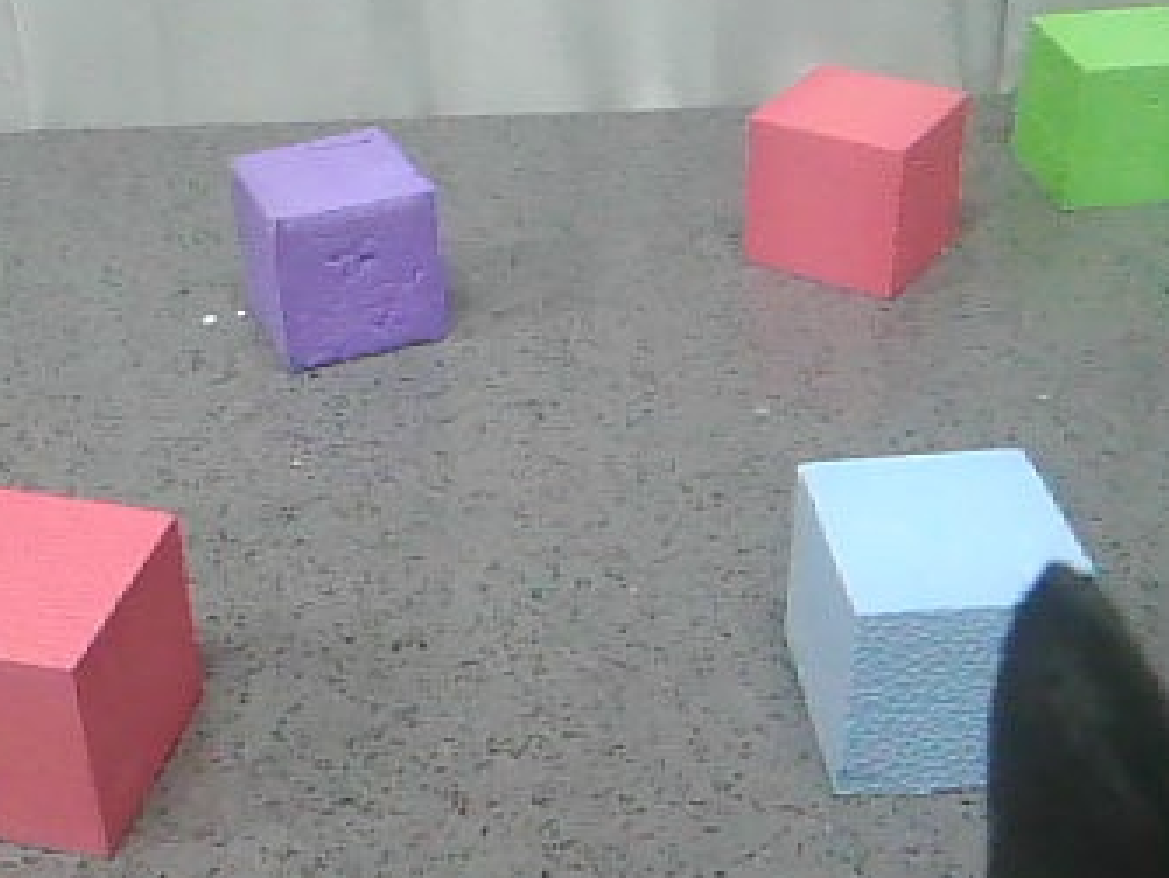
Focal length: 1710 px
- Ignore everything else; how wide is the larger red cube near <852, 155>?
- The real-world width of the larger red cube near <852, 155> is close to 8.1 cm.
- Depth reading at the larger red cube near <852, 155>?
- The larger red cube near <852, 155> sits 60.7 cm from the camera.
